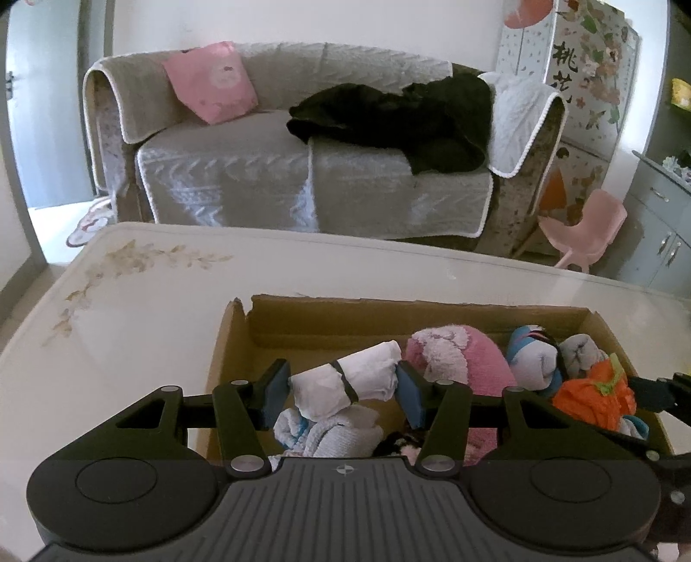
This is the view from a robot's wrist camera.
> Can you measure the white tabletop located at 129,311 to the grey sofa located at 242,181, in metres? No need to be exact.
I'd say 0.74 m.
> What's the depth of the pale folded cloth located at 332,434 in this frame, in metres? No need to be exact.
0.14 m or so.
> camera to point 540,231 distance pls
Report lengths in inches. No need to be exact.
I'd estimate 46 in.
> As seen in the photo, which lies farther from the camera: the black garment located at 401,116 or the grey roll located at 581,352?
The farther one is the black garment.
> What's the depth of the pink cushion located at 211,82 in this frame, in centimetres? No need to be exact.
About 95 cm from the camera.
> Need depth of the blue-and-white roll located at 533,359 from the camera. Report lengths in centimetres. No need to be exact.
Approximately 17 cm.
